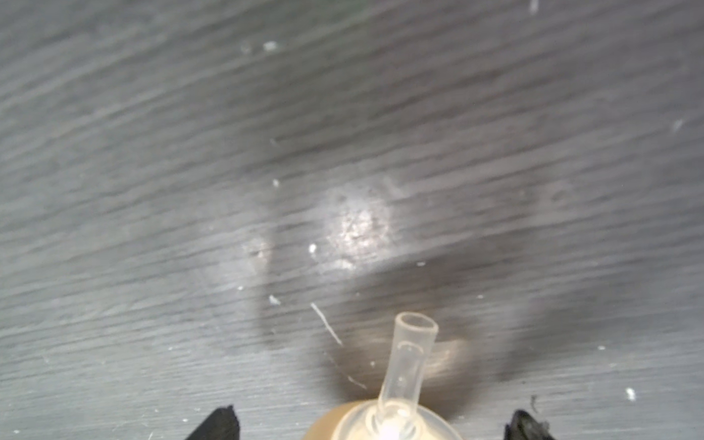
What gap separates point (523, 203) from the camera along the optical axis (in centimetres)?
6.9

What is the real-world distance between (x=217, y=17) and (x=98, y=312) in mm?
94

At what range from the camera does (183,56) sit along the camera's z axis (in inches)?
2.61

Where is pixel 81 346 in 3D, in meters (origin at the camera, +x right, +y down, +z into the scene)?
(-0.091, 0.041, 0.123)

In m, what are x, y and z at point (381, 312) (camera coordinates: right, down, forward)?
(0.008, 0.024, 0.092)

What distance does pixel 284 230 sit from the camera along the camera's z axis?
83 mm

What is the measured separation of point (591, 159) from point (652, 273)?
3.3 centimetres

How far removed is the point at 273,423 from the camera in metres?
0.131

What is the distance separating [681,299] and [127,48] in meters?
0.129

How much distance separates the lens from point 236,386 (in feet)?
0.399

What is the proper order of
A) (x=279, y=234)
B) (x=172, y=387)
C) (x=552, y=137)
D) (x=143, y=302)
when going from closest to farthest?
(x=552, y=137)
(x=279, y=234)
(x=143, y=302)
(x=172, y=387)

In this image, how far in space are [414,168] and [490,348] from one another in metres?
0.056

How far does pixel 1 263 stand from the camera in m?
0.106

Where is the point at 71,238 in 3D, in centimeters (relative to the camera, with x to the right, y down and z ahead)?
(-7.3, 0.5, 9.6)

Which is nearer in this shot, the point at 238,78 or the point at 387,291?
the point at 238,78

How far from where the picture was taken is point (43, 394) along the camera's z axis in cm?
14.6

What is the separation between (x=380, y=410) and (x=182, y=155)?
7.7cm

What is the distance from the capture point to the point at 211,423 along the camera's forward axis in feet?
0.278

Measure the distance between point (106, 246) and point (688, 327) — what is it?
151 mm

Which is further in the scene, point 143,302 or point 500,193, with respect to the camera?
point 143,302

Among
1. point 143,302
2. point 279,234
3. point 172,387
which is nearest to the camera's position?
point 279,234

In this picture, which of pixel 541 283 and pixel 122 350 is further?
pixel 122 350

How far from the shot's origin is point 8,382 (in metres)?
0.144
